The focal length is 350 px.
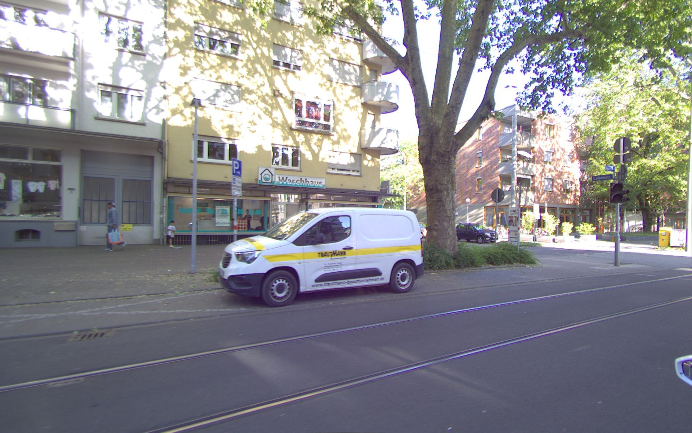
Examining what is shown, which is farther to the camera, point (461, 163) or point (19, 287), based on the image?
point (461, 163)

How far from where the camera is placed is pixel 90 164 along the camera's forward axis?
1593 centimetres

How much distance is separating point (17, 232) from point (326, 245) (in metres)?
15.5

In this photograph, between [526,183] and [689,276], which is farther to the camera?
[526,183]

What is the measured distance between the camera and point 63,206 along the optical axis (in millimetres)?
15288

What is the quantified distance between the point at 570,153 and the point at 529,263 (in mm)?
38117

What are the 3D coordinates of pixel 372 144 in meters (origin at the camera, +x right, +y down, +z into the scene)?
(1.46, -4.43, 21.97)

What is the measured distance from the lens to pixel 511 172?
1501 inches

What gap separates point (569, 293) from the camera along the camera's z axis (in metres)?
7.63

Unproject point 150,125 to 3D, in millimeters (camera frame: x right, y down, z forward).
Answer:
(-9493, -4288, 16970)

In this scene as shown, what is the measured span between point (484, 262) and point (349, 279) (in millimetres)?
7084

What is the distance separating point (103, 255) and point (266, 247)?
951 cm

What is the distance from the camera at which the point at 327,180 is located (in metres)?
21.5

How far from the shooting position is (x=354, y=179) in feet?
73.3

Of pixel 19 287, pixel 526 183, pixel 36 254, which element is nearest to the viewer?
pixel 19 287

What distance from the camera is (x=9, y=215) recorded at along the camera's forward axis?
14.6 metres

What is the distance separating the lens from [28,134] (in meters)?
14.4

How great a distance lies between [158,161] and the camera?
16959mm

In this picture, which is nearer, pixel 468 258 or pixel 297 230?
pixel 297 230

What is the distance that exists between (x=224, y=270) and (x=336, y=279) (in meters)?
2.09

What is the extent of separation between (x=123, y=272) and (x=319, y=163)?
13.2 m

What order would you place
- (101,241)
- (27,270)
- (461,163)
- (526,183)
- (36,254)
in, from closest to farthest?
(27,270), (36,254), (101,241), (526,183), (461,163)

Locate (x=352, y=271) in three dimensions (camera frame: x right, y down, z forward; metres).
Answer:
(0.07, 0.99, 7.04)
